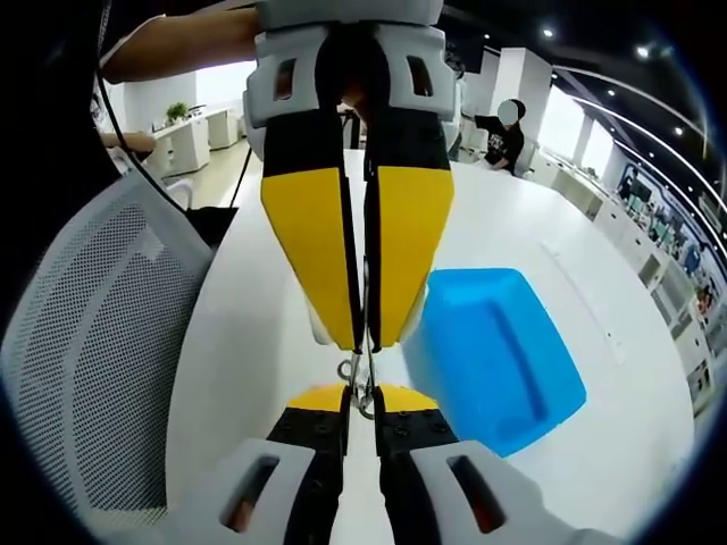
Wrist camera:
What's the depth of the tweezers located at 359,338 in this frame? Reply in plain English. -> 6.6 cm, roughly.
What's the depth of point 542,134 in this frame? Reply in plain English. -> 281.7 cm, roughly.
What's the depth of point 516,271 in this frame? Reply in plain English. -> 23.0 cm, roughly.
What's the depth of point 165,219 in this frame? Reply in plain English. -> 20.2 cm, roughly.
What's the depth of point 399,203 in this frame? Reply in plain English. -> 5.8 cm, roughly.
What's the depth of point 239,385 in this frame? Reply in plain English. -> 16.6 cm, roughly.
